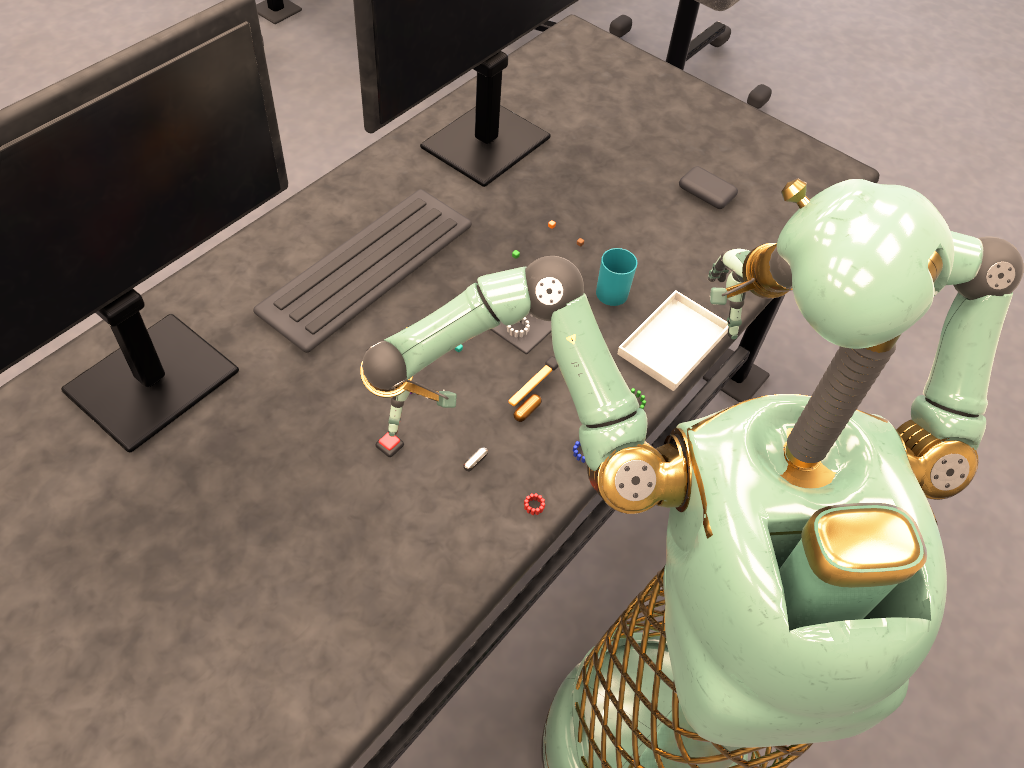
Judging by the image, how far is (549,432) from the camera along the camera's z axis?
145.6cm

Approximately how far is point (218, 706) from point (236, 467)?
0.364m

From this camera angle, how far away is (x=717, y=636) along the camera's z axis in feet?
3.073

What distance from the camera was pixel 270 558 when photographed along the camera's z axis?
1.296 metres

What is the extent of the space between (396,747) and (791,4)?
3271 millimetres

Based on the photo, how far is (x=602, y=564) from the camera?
2.129m

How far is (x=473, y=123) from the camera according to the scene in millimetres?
1886

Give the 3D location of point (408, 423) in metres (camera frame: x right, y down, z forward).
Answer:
(-0.168, 0.064, 1.449)

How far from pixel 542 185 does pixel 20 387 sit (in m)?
1.017

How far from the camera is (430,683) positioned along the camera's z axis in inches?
76.29

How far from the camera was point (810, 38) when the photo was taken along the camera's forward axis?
3.508 m

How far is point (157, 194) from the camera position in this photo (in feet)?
4.035

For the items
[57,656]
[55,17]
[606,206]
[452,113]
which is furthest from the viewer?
[55,17]

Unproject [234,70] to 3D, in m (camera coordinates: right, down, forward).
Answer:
(-0.378, -0.427, 1.214)

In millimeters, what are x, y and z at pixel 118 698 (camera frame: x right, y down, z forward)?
(-516, 412, 1168)

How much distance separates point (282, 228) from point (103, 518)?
25.24 inches

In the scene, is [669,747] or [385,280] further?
[385,280]

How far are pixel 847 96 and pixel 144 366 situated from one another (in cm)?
282.6

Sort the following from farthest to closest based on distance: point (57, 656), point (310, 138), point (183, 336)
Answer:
point (310, 138) → point (183, 336) → point (57, 656)

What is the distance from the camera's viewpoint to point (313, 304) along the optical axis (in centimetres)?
155.3

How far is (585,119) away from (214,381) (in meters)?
0.990

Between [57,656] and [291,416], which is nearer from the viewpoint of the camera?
[57,656]

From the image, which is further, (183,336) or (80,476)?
(183,336)
